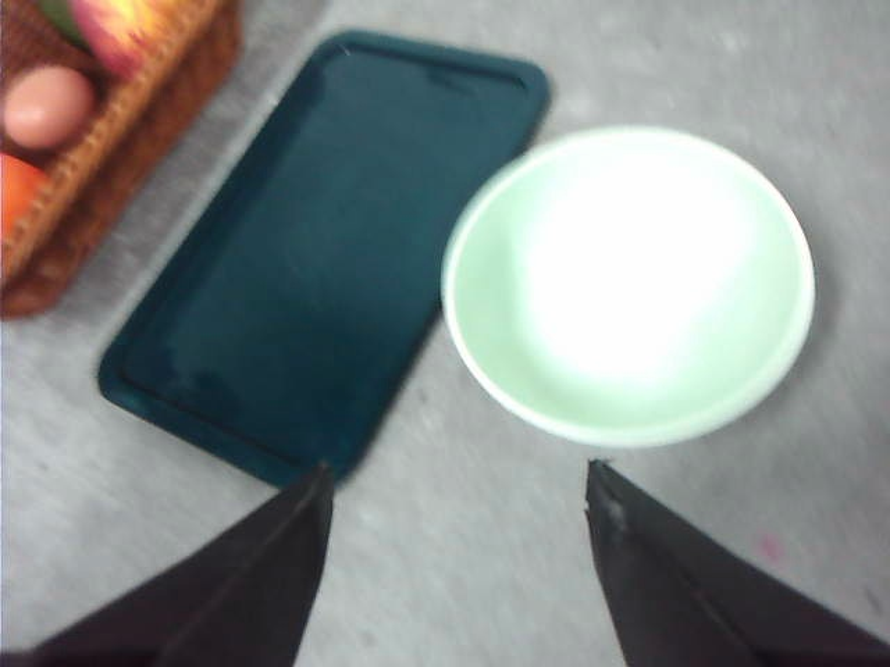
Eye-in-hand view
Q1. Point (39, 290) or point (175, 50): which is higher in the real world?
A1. point (175, 50)

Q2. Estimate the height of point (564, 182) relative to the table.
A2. 3.4 cm

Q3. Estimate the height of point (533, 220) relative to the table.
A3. 2.4 cm

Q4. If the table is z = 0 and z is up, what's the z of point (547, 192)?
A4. 3.3 cm

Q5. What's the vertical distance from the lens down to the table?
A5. 27.8 cm

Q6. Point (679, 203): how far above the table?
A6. 2.6 cm

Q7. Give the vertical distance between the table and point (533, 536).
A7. 0.0 cm

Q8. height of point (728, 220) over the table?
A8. 3.4 cm

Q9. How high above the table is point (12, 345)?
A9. 0.0 cm

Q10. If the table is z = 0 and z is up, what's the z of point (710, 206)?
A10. 3.2 cm

